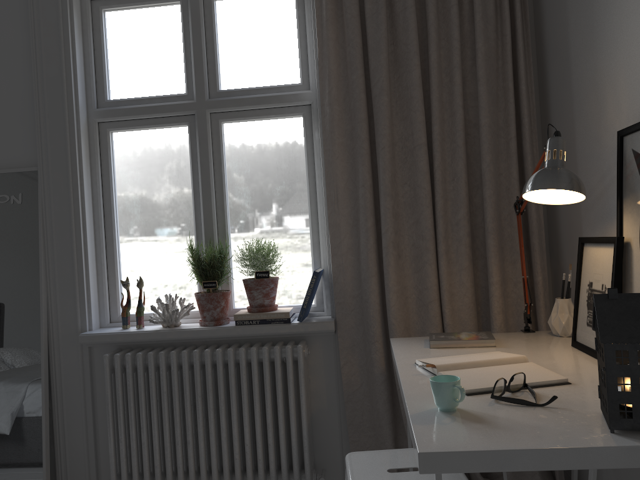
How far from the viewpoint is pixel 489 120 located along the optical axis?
6.98ft

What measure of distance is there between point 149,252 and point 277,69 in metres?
1.01

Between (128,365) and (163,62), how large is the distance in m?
1.34

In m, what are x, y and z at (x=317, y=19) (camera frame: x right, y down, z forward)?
(-0.01, -0.89, 2.25)

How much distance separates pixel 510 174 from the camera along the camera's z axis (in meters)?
2.15

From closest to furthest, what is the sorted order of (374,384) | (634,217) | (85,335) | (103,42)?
(634,217) < (374,384) < (85,335) < (103,42)

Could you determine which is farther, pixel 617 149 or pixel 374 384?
pixel 374 384

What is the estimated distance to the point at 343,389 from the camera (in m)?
2.26

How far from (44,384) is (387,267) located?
153 centimetres

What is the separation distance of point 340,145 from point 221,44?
0.77m

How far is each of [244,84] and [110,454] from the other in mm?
1678

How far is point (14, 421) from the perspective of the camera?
7.69ft

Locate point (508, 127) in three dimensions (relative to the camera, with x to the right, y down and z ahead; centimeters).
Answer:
(73, -43, 216)

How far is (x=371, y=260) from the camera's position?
2173 millimetres

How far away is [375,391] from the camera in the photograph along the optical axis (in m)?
2.18

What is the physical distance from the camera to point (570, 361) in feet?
4.95

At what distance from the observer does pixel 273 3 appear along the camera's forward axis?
248 centimetres

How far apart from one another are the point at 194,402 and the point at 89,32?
1.71 m

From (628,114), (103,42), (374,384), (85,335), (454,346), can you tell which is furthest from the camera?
(103,42)

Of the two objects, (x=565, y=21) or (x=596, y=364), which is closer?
(x=596, y=364)

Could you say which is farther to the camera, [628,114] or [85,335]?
[85,335]

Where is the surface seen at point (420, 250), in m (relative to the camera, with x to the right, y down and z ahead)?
(0.39, 0.05, 2.17)

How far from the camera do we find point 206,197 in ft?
8.03
